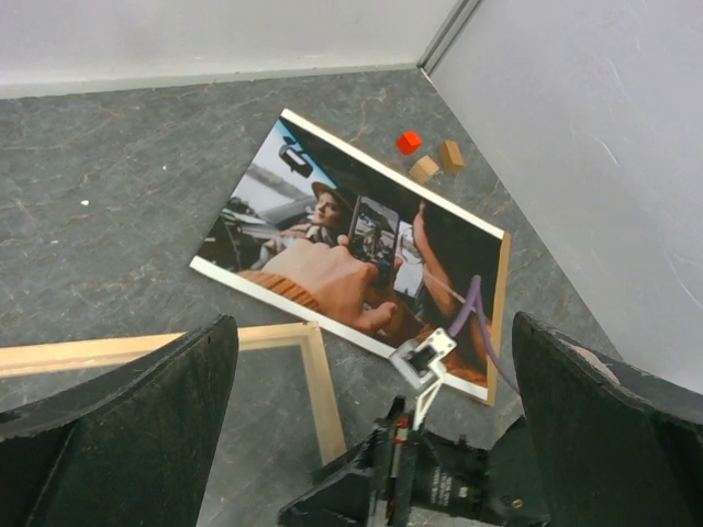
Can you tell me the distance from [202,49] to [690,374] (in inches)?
34.48

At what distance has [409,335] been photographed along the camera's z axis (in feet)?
1.977

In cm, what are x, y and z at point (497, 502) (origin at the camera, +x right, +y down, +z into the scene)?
(10.0, 16.4, 31.7)

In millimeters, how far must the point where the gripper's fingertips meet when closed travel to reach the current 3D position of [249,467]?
375

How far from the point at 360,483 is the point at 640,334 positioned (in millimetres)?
625

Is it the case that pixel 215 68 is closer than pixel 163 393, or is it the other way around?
pixel 163 393

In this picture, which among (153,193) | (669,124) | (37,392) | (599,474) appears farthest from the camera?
(669,124)

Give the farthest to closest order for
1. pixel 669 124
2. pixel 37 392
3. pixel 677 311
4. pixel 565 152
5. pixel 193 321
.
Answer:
pixel 565 152, pixel 677 311, pixel 669 124, pixel 193 321, pixel 37 392

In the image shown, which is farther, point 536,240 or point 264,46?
point 536,240

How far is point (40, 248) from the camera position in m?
0.481

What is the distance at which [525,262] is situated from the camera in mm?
770

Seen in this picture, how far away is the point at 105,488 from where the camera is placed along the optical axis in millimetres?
80

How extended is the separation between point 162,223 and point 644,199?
2.230 feet

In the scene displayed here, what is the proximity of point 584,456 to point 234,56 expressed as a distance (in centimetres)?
71.6

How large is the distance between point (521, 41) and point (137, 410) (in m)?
0.863

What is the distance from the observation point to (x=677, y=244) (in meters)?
0.678

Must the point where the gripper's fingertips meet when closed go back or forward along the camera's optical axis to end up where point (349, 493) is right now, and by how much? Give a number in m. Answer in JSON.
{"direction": "forward", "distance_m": 0.213}

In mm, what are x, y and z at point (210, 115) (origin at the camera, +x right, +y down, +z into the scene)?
(-188, -197, 644)

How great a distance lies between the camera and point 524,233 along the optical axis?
0.803 m

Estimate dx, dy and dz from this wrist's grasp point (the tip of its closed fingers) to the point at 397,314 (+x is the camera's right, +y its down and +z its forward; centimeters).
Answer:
(5.2, 4.7, 46.1)

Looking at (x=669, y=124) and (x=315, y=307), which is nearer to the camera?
(x=315, y=307)

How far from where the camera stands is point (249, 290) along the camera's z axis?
545 mm

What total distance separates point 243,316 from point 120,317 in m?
0.120

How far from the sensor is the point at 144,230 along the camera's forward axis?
0.532 metres

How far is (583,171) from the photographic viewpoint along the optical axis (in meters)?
0.760

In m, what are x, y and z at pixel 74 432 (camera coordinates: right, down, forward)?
(-0.041, 0.025, 0.072)

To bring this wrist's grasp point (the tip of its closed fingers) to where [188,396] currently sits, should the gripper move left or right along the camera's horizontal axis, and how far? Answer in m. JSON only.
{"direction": "left", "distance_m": 0.045}
